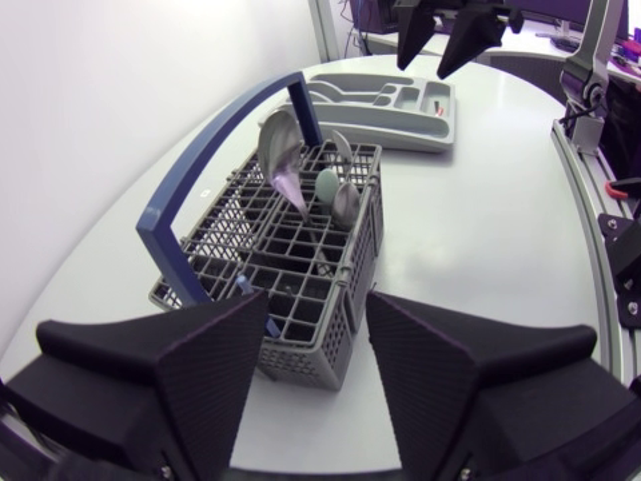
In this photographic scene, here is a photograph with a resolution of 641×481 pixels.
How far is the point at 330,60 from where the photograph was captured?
3.213 ft

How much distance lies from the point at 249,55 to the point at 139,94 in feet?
1.56

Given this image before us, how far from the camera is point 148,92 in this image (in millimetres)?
608

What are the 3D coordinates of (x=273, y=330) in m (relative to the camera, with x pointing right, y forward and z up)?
(-0.029, 0.177, -0.055)

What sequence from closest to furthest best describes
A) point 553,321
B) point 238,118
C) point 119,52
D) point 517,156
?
point 238,118
point 553,321
point 517,156
point 119,52

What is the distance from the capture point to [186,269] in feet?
0.49

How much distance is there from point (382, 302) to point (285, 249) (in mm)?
146

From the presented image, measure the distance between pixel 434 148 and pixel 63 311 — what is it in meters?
0.70

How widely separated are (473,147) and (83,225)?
0.81 meters

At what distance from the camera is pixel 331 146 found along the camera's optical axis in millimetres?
310

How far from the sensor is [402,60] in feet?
0.88

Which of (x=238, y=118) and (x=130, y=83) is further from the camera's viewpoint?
(x=130, y=83)

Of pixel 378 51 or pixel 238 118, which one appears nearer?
pixel 238 118

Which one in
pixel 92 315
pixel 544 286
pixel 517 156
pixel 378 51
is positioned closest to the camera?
pixel 544 286

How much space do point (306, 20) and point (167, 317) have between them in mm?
1509

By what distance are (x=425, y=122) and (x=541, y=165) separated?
224 millimetres

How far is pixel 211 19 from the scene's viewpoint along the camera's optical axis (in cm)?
69.9

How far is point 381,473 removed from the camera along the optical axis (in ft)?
0.61

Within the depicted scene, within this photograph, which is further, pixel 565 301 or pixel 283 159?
pixel 565 301

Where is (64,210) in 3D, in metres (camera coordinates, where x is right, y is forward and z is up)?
(-0.549, 0.476, 0.052)

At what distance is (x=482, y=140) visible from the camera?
1.542 ft

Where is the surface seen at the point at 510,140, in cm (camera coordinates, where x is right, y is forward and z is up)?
(35.2, 45.6, 17.6)

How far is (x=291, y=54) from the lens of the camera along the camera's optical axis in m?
1.12
